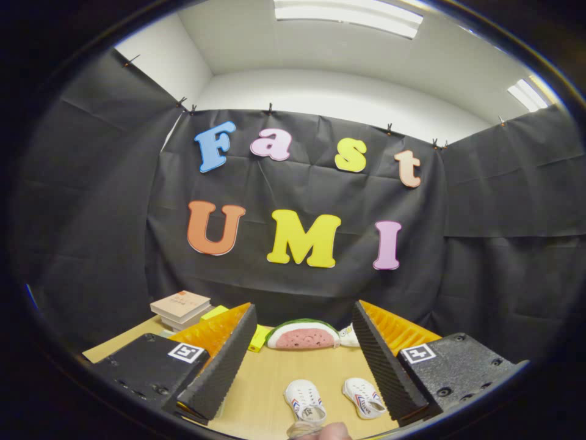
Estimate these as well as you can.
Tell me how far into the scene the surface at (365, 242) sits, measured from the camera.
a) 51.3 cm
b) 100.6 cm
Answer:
b
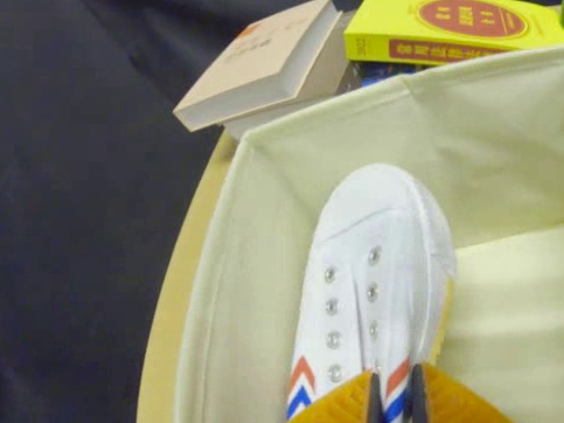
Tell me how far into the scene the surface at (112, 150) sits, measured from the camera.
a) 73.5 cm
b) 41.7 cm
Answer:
a
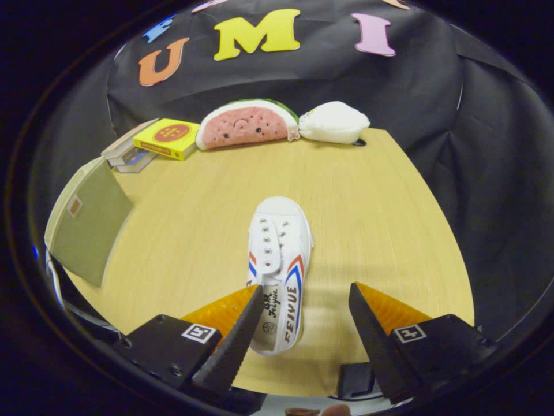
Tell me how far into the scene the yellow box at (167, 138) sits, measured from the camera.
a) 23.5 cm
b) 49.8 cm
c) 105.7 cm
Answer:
b
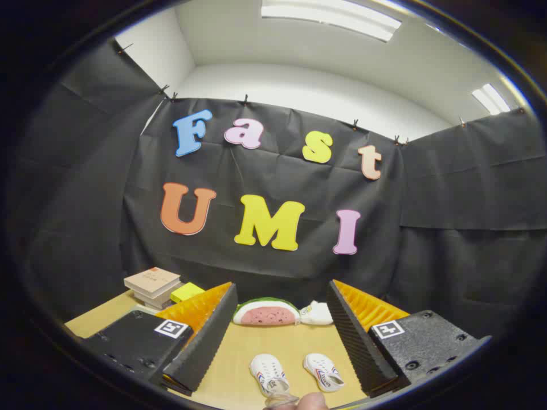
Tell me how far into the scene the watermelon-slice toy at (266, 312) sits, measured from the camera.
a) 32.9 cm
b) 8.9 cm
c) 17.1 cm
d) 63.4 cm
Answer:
d
